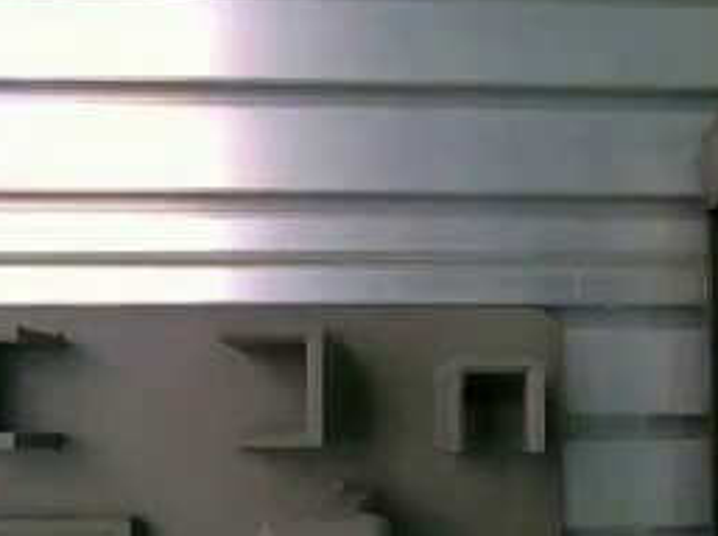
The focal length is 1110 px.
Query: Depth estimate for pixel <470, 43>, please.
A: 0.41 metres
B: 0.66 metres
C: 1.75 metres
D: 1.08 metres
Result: A
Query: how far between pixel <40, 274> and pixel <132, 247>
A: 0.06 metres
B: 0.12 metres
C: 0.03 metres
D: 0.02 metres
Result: C
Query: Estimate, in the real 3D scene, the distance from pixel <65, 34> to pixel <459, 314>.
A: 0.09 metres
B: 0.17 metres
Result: B
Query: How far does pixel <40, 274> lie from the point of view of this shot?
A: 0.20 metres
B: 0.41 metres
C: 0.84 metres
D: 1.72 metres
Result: B
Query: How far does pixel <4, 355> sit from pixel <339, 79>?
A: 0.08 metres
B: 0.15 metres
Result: B
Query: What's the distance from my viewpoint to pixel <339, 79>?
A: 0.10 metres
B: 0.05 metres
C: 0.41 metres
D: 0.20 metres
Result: C
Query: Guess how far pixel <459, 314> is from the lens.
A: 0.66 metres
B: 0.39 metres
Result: B
